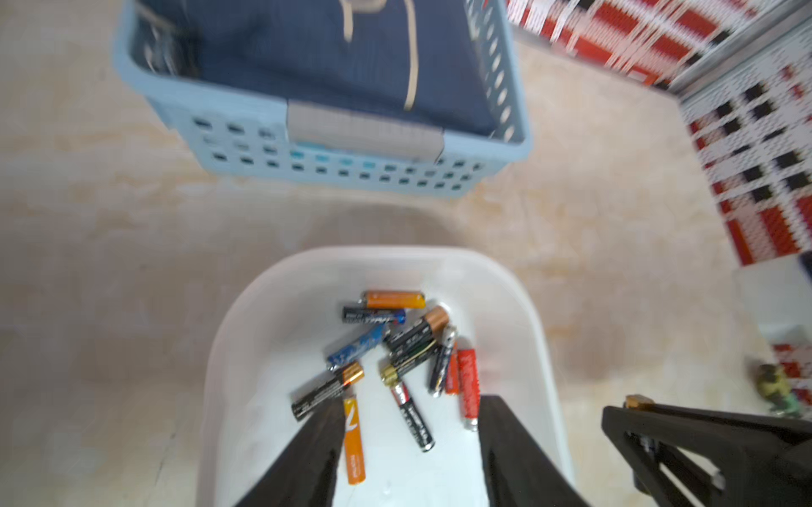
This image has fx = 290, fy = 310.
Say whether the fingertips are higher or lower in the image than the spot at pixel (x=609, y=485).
higher
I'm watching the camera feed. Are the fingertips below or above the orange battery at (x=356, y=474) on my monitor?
above
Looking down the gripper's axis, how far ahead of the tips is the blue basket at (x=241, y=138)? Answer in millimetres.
104 mm
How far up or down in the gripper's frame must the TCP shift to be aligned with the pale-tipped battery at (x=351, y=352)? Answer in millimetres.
down by 47 mm
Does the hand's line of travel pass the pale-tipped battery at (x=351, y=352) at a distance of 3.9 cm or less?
no
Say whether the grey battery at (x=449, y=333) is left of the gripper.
no
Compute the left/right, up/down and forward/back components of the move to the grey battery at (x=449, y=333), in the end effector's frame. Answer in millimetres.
right by 28 mm, down by 51 mm, forward by 92 mm
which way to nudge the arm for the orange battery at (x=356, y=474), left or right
left
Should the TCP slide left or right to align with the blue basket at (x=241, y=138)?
left
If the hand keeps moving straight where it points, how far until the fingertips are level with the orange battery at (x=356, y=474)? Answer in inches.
1.2 in
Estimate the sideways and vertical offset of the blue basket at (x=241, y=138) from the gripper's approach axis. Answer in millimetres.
left by 93 mm, up by 69 mm
